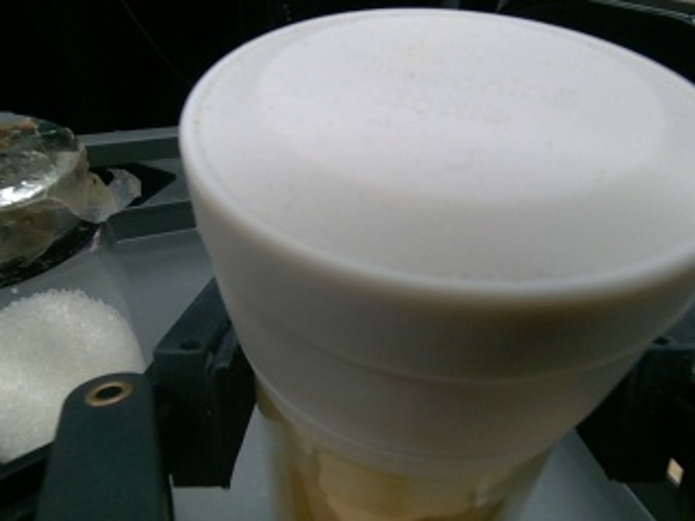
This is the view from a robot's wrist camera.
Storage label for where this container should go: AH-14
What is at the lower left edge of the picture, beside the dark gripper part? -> White granules in a clear container
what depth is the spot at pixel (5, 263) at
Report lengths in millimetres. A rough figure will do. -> 101
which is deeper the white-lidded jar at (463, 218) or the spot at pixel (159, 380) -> spot at pixel (159, 380)
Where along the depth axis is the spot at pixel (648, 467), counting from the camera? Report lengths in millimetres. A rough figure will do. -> 74
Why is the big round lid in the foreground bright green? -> The big round lid isn't green; it is white.
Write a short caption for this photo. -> Close-up of a gripper at a container
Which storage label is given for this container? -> The container should go to AH-14.
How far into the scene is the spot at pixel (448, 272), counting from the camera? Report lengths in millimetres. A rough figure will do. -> 43
